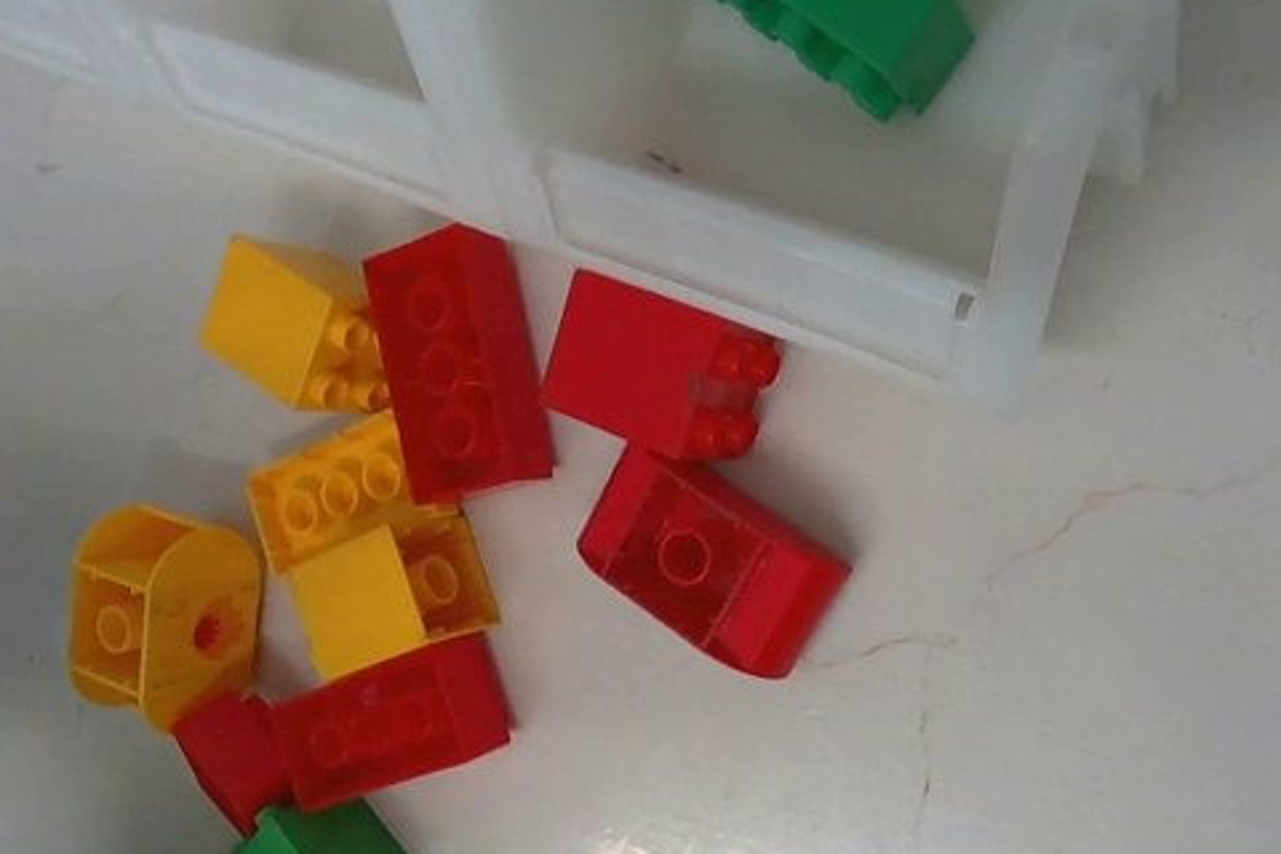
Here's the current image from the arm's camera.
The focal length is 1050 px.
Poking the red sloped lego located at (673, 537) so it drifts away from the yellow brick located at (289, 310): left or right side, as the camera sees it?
left
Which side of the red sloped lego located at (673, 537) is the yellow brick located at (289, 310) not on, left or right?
right
